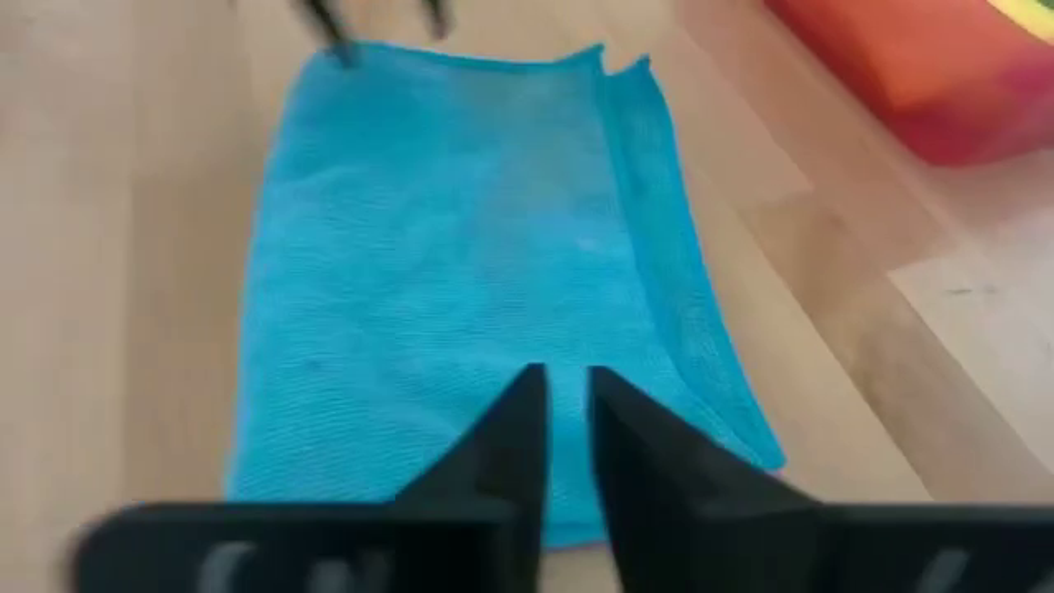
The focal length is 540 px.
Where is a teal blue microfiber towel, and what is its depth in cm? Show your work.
Location: (473, 249)
Edges: (249, 267), (718, 310)
Size in pixels = √((718 - 249)² + (310 - 267)²) = 471 px
Physical size ≈ 16.6 cm
Depth = focal length × physical size / size in pixels = 540 × 16.6 / 471 = 19.0 cm
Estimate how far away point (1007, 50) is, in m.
0.23
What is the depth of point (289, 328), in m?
0.17
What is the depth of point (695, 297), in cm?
19.3
